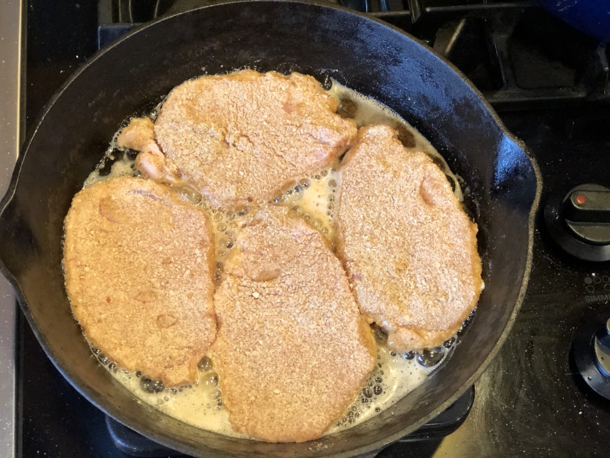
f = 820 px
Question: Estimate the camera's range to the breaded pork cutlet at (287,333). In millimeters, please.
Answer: ~474 mm

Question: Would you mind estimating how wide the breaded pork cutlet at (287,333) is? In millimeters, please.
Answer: ~88 mm

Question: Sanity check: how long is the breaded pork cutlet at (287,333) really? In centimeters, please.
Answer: ~13.5 cm

